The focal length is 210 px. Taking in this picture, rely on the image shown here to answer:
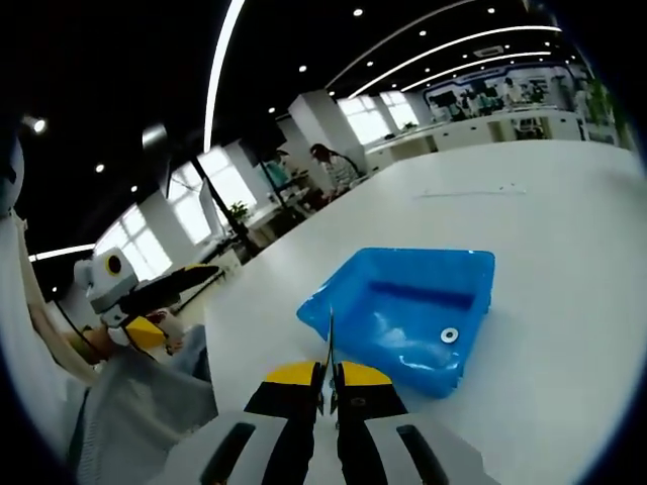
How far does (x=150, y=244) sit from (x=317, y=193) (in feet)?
11.232

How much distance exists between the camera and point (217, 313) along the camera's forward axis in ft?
1.530

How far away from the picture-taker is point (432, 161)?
729 mm

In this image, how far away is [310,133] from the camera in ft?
11.918

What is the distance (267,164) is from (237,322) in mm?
1741

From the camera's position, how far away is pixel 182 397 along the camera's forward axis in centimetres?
19.4

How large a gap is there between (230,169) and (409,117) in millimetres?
5622

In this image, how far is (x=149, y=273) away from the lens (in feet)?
10.266

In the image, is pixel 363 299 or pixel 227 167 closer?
pixel 363 299

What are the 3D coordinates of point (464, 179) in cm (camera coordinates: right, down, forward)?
(34.8, -20.1, 42.9)

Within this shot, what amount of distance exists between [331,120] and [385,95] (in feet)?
11.170

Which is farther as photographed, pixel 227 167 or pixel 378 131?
pixel 378 131

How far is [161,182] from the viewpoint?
76.8 centimetres

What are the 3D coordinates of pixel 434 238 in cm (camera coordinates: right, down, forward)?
(16.7, -3.1, 30.1)

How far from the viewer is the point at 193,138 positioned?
9.426 ft

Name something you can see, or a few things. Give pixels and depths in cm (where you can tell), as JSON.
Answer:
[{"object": "tweezers", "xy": [331, 350]}, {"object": "container", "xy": [404, 294], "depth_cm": 23.1}, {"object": "washer", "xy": [450, 332], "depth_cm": 15.8}]

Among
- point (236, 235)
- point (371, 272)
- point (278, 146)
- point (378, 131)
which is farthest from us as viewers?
point (378, 131)

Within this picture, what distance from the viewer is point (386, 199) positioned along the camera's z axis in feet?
1.880
